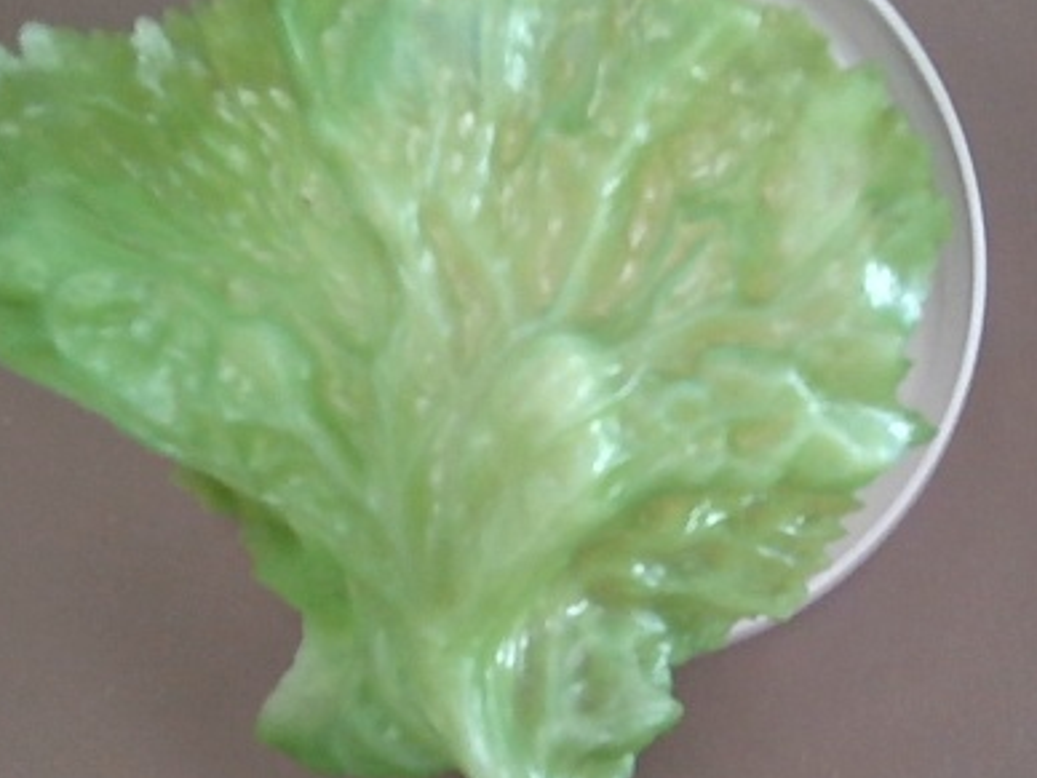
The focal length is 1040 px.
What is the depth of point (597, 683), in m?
0.122
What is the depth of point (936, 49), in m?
0.292
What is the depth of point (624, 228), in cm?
10.9
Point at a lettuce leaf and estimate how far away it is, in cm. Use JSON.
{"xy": [495, 247], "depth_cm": 10.8}
